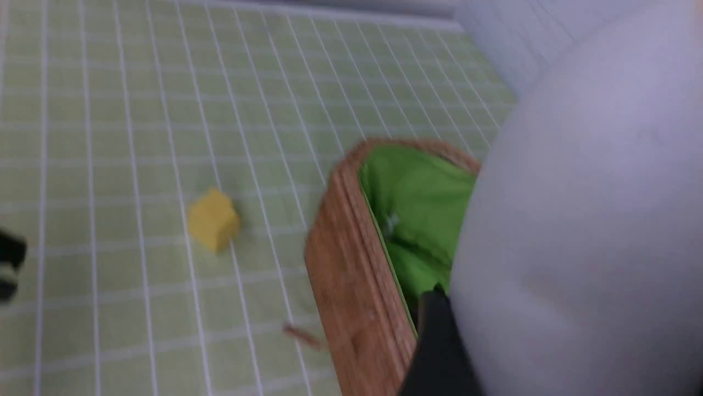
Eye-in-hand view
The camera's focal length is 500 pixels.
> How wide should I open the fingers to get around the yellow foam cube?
about 5.5 centimeters
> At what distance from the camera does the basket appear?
about 37.6 centimeters
